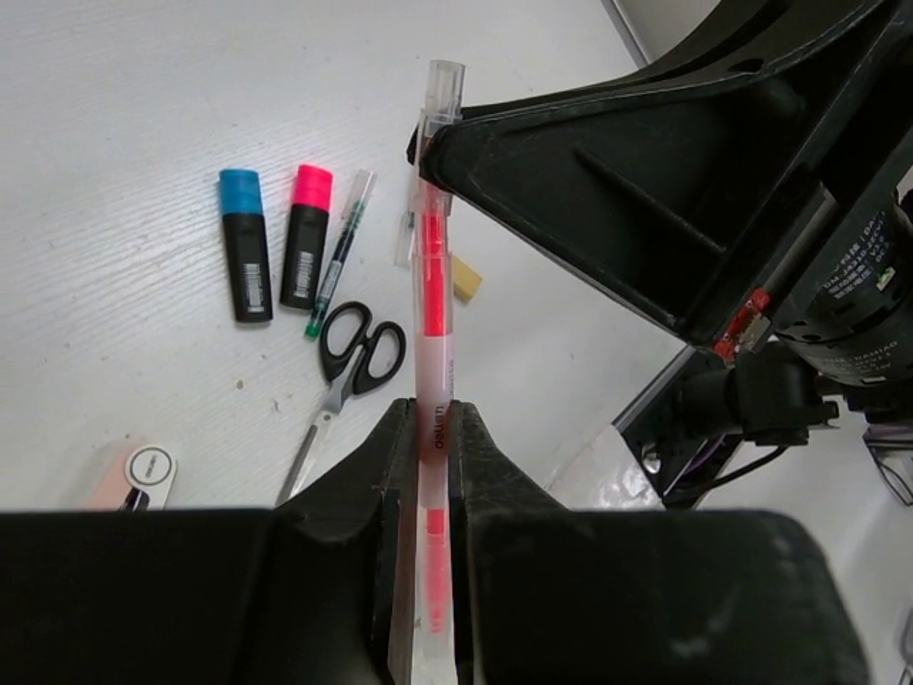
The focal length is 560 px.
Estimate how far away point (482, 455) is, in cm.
10.2
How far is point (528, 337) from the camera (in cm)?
49.1
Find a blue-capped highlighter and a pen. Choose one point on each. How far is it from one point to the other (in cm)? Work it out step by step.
Blue-capped highlighter: pixel (238, 184), depth ~ 37.5 cm
Pen: pixel (360, 193), depth ~ 43.4 cm
Gap in the image plane ~ 7.2 cm
Depth gap = 43.4 - 37.5 = 5.9 cm
Total distance = sqrt(gap in the image plane**2 + depth gap**2) = sqrt(7.2**2 + 5.9**2) = 9.3 cm
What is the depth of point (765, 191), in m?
0.140
